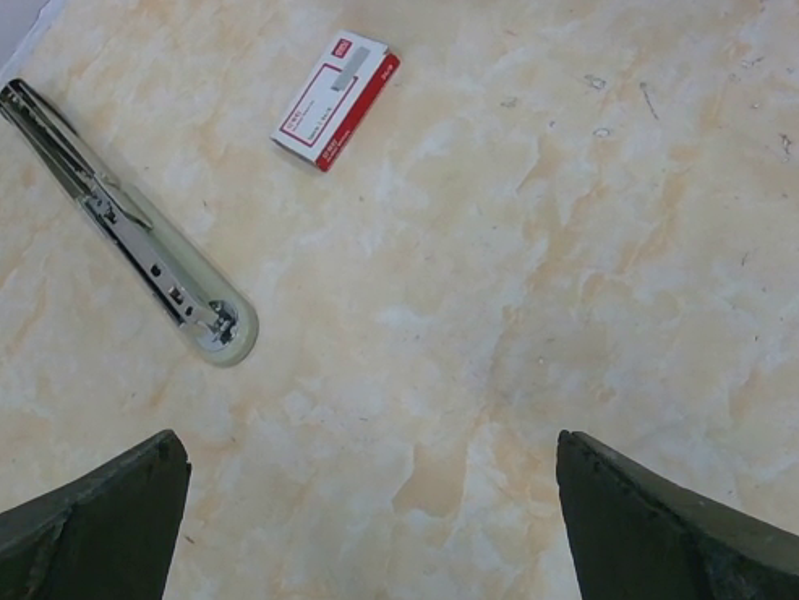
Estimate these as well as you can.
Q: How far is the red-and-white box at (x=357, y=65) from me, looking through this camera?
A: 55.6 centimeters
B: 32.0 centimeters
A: B
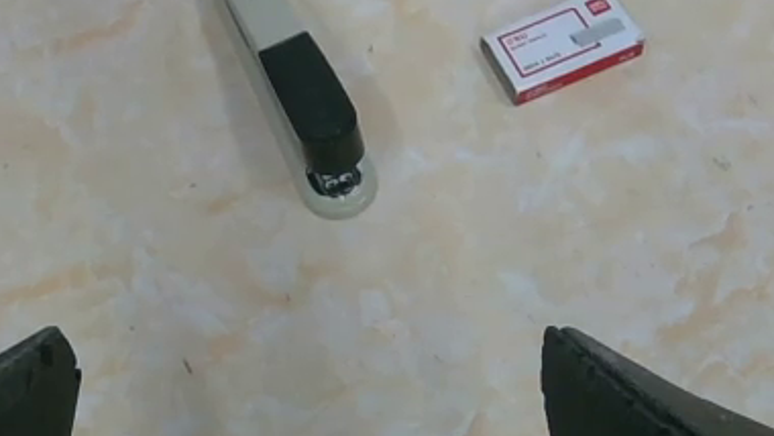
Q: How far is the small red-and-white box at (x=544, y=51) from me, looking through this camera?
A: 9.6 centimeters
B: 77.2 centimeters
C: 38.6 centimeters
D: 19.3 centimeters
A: C
